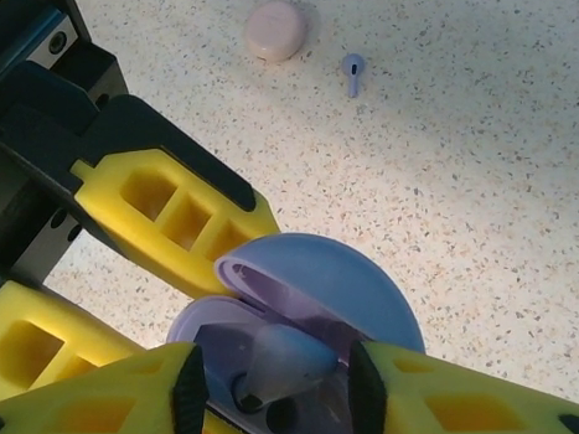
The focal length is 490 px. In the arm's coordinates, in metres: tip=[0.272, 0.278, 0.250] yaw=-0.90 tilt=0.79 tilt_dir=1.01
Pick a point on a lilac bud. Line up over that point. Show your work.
Lilac bud: pixel (287, 361)
Spot straight below the gripper: (280, 363)
Offset right in the image ≈ 0.001 m
Offset up in the image ≈ 0.000 m
Image right, in the arm's axes = (cos(yaw), sin(yaw)) = (cos(-0.90), sin(-0.90)) = (0.622, -0.783)
Image up, in the arm's axes = (-sin(yaw), cos(yaw)) = (0.783, 0.622)
Move = offset right × image right + offset up × image up = 0.001 × (0.622, -0.783) + 0.000 × (0.783, 0.622) = (0.001, -0.001) m
Target = tip + move = (0.272, 0.278) + (0.001, -0.001) = (0.273, 0.277) m
Length of the move = √(0.001² + (-0.001)²) = 0.001 m
Lined up already (within 0.02 m)? 0.001 < 0.02, so yes
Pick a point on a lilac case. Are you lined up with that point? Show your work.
Lilac case: pixel (347, 285)
Spot straight below the gripper: (280, 363)
Offset right in the image ≈ 0.015 m
Offset up in the image ≈ 0.015 m
Image right, in the arm's axes = (cos(yaw), sin(yaw)) = (cos(-0.90), sin(-0.90)) = (0.622, -0.783)
Image up, in the arm's axes = (-sin(yaw), cos(yaw)) = (0.783, 0.622)
Move = offset right × image right + offset up × image up = 0.015 × (0.622, -0.783) + 0.015 × (0.783, 0.622) = (0.021, -0.002) m
Target = tip + move = (0.272, 0.278) + (0.021, -0.002) = (0.293, 0.276) m
Length of the move = √(0.021² + (-0.002)²) = 0.021 m
Lined up (within 0.02 m)? 0.021 ≥ 0.02, so no
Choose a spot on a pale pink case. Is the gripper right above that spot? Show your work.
Pale pink case: pixel (275, 29)
Spot straight below the gripper: (280, 363)
Offset right in the image ≈ -0.069 m
Offset up in the image ≈ 0.226 m
Image right, in the arm's axes = (cos(yaw), sin(yaw)) = (cos(-0.90), sin(-0.90)) = (0.622, -0.783)
Image up, in the arm's axes = (-sin(yaw), cos(yaw)) = (0.783, 0.622)
Move = offset right × image right + offset up × image up = -0.069 × (0.622, -0.783) + 0.226 × (0.783, 0.622) = (0.134, 0.195) m
Target = tip + move = (0.272, 0.278) + (0.134, 0.195) = (0.406, 0.473) m
Length of the move = √(0.134² + 0.195²) = 0.237 m
Lined up (within 0.02 m)? 0.237 ≥ 0.02, so no
